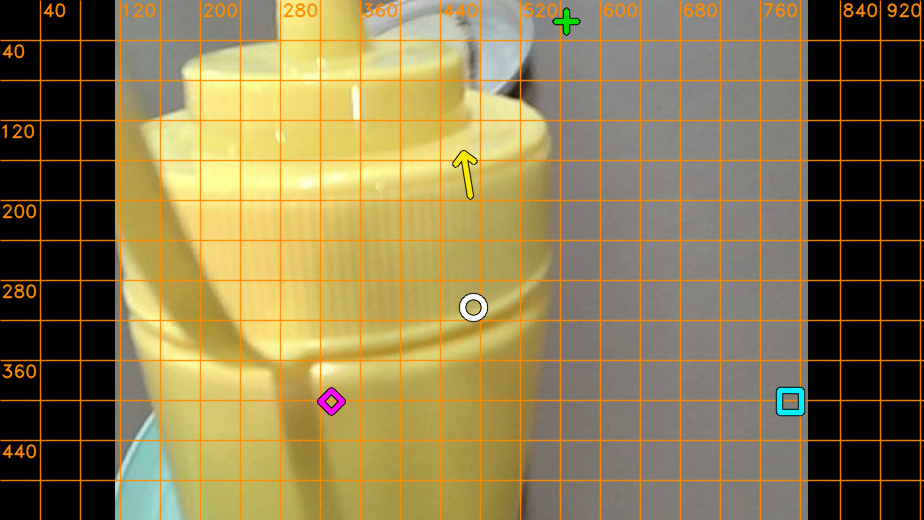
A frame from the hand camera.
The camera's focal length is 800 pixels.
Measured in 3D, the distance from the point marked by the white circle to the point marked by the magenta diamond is 16mm.
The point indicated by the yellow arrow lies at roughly 77mm from the camera.
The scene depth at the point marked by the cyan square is 329mm.
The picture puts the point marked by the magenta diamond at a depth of 74mm.
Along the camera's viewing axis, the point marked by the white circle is 78mm out.
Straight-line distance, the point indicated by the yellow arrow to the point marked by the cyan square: 293mm.
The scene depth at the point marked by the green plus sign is 587mm.
